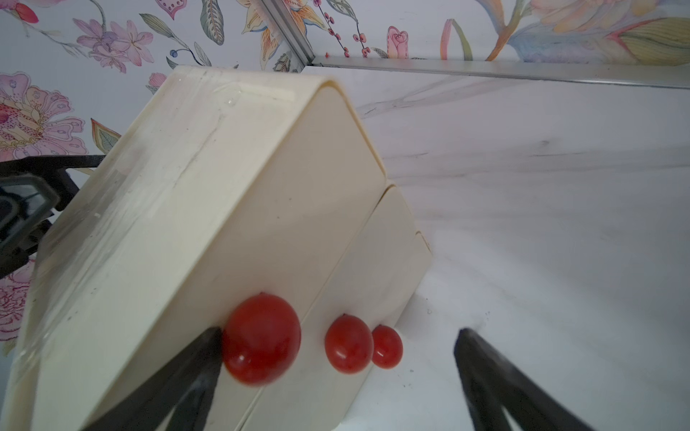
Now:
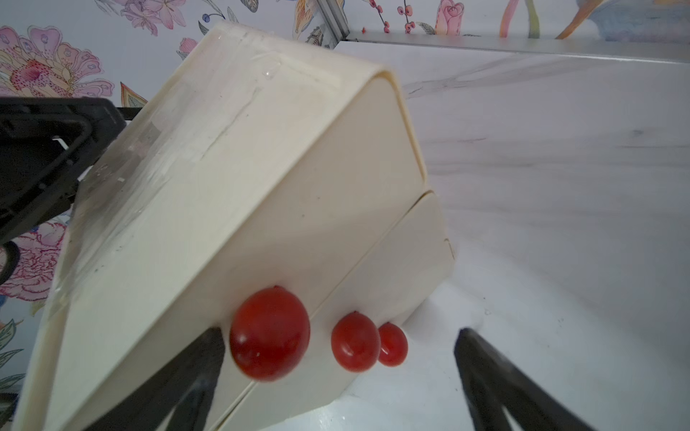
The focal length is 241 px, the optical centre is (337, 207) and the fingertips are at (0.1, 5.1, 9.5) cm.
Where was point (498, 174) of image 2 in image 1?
[440, 185]
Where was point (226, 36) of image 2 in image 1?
[186, 78]
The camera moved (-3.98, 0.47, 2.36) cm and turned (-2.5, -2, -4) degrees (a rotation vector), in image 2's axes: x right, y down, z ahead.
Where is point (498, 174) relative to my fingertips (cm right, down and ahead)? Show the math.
Same point in image 1: (440, 185)
Lens distortion: small
With the camera's turn undone = (440, 185) rotated by (2.5, 2, 4) degrees = (452, 182)
Shift in x = 452 - 498 = -46 px
Pixels from centre = 452 - 337 = 115 px
Depth = (focal length × move right - pixels from centre × move ahead) / shift = (241 × (-3.98) - 115 × 2.36) / (-46) = (-959.18 - 271.4) / (-46) = -1230.58 / (-46) = 26.8 cm
Right of the camera ≈ 18.0 cm
Down from the camera ≈ -3.3 cm
From the fingertips = (right, down, depth) - fingertips = (18.0, -3.3, 26.8) - (0.1, 5.1, 9.5) = (17.9, -8.4, 17.3) cm
Between the fingers? no
